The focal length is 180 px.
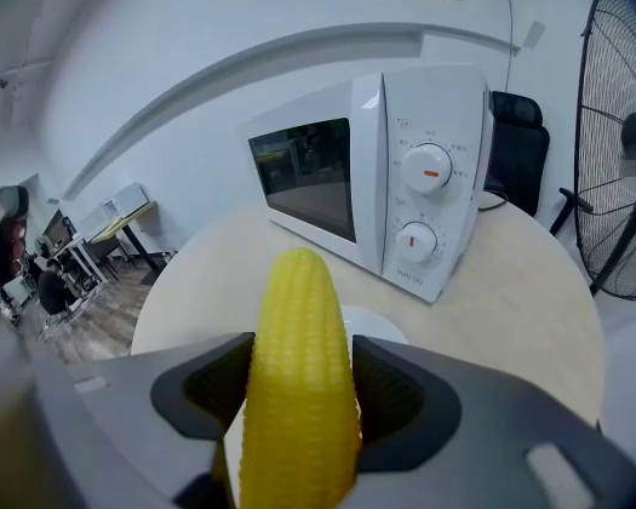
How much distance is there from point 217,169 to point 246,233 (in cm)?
113.7

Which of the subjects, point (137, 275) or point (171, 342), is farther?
point (137, 275)

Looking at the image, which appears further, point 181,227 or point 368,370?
point 181,227

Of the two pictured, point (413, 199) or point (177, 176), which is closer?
point (413, 199)

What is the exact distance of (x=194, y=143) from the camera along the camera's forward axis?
42.86 inches

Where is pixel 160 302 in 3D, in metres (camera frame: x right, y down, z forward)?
(-0.323, 0.103, 0.296)

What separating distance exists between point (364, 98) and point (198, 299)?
0.384m

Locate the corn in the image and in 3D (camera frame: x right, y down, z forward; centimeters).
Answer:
[298, 405], at (-0.7, 5.8, 5.9)

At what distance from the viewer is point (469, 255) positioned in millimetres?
281

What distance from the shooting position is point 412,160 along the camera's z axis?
0.131 m

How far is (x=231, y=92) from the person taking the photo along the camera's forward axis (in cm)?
87.1

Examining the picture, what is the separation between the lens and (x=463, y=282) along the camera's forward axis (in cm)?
24.2

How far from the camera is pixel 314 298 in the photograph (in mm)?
94

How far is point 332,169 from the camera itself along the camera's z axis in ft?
0.733

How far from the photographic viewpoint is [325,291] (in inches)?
3.89

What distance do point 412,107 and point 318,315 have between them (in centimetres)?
16.8

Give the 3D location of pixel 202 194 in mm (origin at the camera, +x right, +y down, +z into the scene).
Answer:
(-999, -522, 1367)

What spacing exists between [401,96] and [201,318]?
1.254 feet
